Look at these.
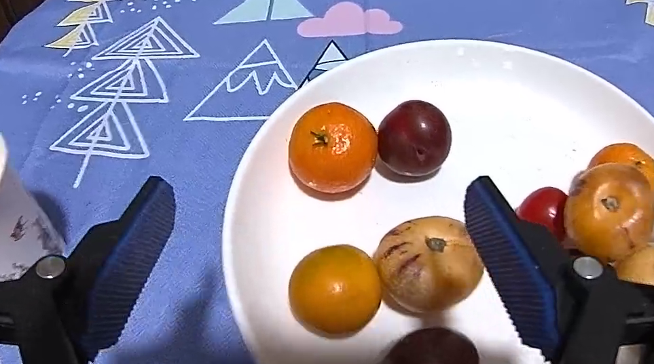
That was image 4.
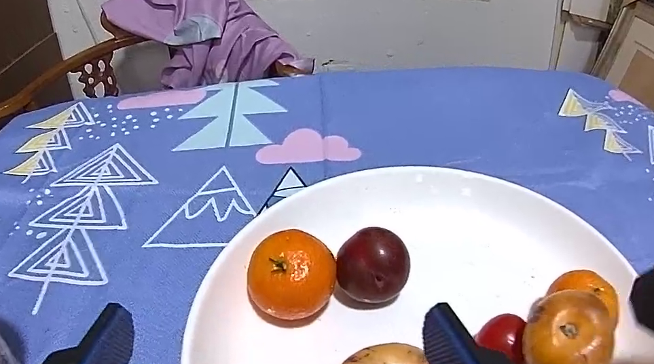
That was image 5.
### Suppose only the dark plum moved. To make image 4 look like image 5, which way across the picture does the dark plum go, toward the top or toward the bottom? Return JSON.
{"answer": "toward the bottom"}

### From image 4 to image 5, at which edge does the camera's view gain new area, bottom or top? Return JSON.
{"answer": "top"}

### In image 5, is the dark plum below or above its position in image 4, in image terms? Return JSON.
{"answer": "below"}

